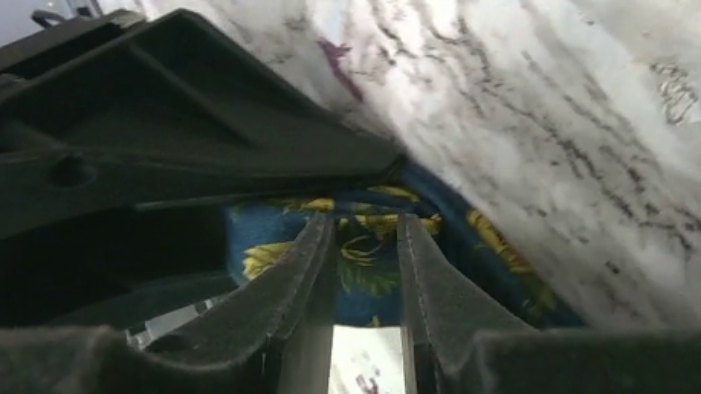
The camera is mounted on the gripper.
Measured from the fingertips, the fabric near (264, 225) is 2.8 centimeters away.
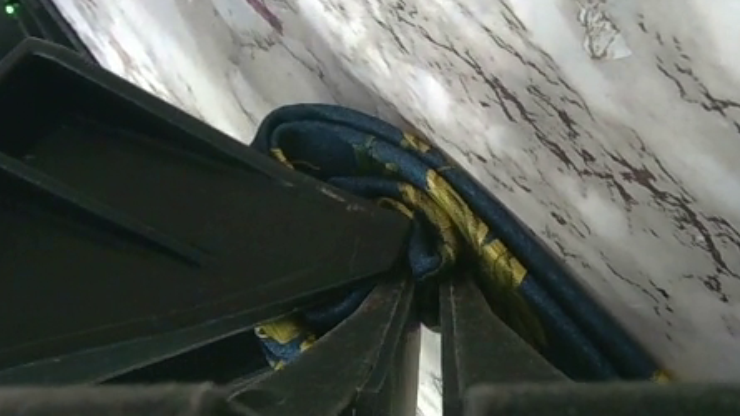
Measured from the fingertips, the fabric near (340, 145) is 3.6 centimeters away.
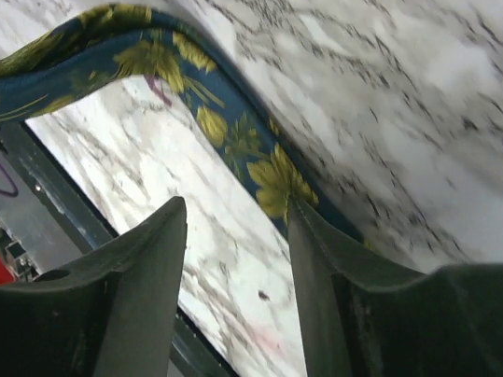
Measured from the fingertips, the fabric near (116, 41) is 8.2 centimeters away.
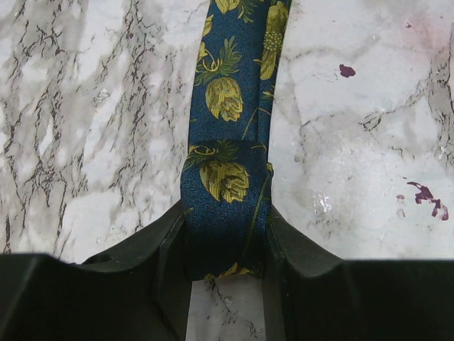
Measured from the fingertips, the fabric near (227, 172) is 3.7 centimeters away.
